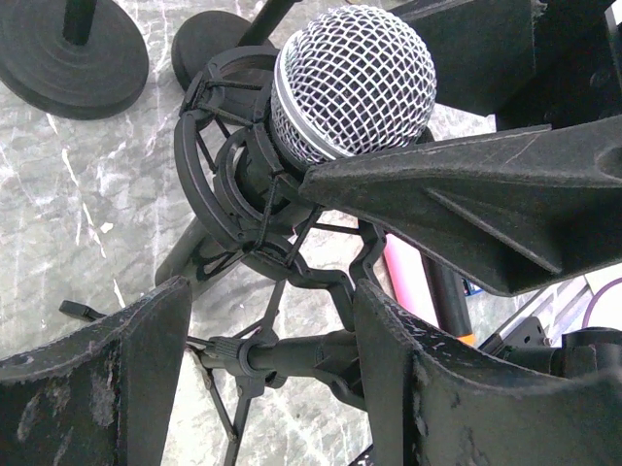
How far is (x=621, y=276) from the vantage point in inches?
26.07

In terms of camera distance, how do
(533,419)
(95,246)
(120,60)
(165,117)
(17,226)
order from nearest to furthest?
(533,419), (17,226), (95,246), (120,60), (165,117)

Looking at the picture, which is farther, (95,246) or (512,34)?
(95,246)

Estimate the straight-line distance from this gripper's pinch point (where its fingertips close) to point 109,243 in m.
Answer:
0.191

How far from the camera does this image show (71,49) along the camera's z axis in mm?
288

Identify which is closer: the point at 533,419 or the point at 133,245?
the point at 533,419

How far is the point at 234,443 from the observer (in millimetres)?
304

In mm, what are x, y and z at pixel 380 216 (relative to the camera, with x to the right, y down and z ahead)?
(21, -5, 129)

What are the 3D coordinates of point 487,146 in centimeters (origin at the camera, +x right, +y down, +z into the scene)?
(4.4, -2.2, 10.8)

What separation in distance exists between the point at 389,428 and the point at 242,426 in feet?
0.788

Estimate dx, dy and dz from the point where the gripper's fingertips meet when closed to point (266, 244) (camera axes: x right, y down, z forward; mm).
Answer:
(-2, -14, 4)

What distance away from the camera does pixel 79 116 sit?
0.295m

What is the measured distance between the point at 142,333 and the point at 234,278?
244 millimetres

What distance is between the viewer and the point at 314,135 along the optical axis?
0.124 m

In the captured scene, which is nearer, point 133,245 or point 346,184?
point 346,184

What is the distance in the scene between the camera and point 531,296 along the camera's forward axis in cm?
59.2

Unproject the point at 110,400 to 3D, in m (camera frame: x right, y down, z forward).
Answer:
(-0.040, 0.033, 0.080)

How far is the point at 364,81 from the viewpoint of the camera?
12.2 cm

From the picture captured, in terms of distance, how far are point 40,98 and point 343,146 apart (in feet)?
0.842

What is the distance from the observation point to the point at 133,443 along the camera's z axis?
0.092m

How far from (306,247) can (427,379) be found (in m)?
0.319

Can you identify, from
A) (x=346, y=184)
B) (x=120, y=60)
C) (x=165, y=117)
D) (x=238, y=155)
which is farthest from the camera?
(x=165, y=117)

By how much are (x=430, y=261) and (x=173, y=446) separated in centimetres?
30.6

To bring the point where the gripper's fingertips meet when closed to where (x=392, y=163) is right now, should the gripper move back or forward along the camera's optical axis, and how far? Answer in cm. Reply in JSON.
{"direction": "back", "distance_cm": 3.2}

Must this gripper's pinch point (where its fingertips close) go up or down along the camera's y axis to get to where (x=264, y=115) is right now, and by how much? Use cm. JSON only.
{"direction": "up", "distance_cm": 5.8}

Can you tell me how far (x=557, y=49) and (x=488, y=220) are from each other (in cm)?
6.4

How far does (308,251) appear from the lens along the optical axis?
1.274ft
